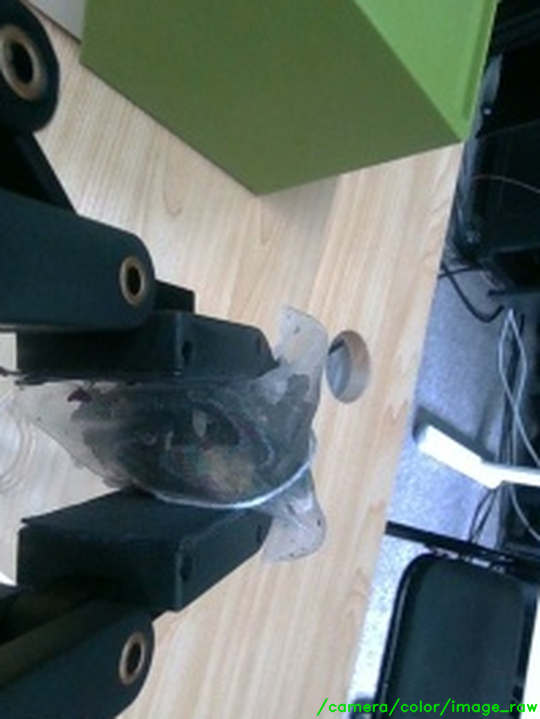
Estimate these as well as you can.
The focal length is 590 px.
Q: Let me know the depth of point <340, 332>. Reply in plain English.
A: 40.1 centimetres or so.
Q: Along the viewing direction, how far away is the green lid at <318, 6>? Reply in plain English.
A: 20.5 centimetres, roughly.
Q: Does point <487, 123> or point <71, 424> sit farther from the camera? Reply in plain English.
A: The farther one is point <487, 123>.
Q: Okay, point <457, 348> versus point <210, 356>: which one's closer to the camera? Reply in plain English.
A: Point <210, 356>, I think.
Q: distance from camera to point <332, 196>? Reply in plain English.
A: 39.4 centimetres from the camera.
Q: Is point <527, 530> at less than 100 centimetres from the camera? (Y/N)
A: N
